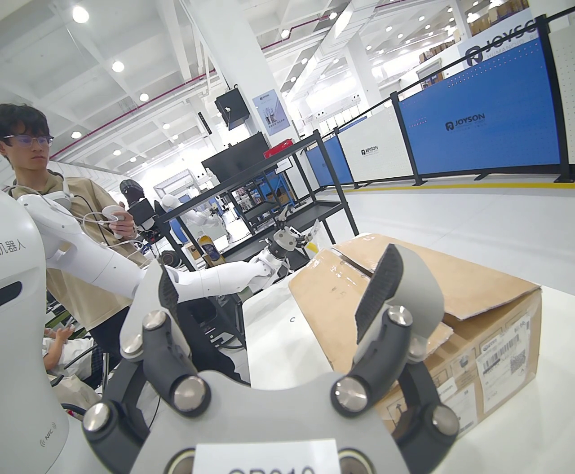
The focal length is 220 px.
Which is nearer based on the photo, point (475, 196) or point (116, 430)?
point (116, 430)

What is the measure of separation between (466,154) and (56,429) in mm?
3098

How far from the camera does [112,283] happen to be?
508 millimetres

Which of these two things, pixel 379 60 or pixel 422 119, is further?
pixel 379 60

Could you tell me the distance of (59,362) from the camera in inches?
36.77

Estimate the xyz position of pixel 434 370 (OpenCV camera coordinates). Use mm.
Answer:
(149, 128, 204)

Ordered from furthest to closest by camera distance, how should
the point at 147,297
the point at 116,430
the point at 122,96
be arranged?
the point at 122,96, the point at 147,297, the point at 116,430

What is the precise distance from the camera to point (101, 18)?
3010mm

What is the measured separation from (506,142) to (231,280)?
257.0 centimetres

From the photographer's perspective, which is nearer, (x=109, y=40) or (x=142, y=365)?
(x=142, y=365)

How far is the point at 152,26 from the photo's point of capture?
3.544 metres

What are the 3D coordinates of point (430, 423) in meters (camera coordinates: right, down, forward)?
(0.046, 0.057, 0.063)

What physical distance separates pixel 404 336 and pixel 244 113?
3.917m

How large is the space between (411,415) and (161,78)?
621.2 centimetres

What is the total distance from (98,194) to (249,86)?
3.298 meters

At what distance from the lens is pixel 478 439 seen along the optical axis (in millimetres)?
230

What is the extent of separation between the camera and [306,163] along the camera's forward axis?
3947 millimetres

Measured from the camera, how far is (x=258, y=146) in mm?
2836

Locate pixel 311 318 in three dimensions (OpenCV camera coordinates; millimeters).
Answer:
(48, 130, 351)

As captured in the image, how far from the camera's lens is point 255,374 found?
1.603ft

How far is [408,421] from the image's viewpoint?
7.0cm

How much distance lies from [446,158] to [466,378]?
9.391 ft

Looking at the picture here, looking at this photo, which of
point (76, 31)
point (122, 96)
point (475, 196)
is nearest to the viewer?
point (475, 196)
